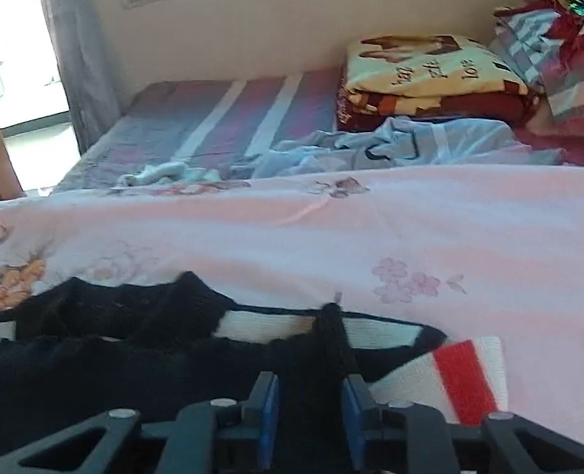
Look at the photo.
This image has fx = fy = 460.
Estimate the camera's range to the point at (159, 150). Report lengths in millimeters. The point at (159, 150) has a depth from the camera of 1239 millimeters.
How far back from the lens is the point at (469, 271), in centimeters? The point at (469, 271) appears at a camera distance of 27.2 centimeters.
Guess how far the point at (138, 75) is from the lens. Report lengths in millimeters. From where the picture was taken, the point at (138, 75) is about 1788 millimeters away.
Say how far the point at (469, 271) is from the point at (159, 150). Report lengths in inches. A straight line from the point at (469, 271) to the point at (159, 150) would be 43.7 inches long.
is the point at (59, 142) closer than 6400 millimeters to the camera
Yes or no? yes
